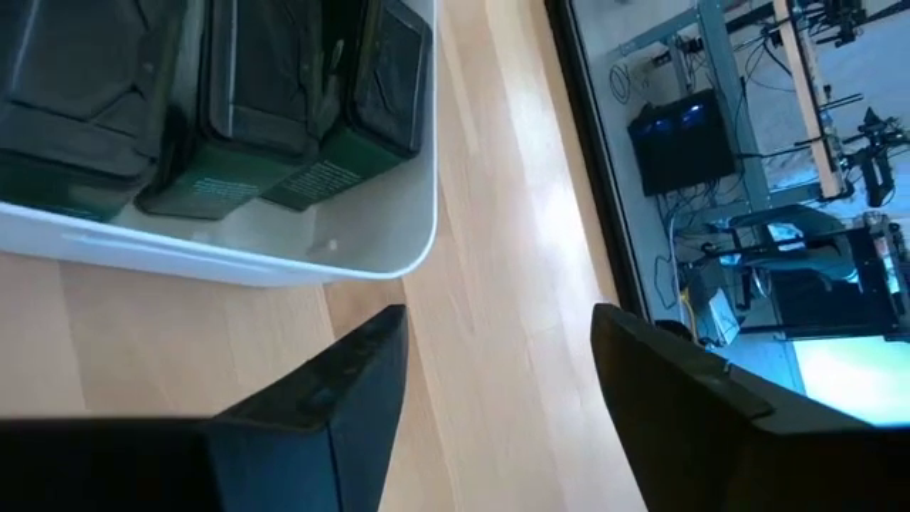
Tell me the sideways offset of the white rectangular plastic tray at [320, 251] relative to the end effector. Use centimeters. Format: JSON Count left as positive. -> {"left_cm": 7.0}
Please tell me the depth of the white rectangular plastic tray at [320, 251] as seen from the camera. Use centimeters. Format: JSON -> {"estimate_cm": 20.8}
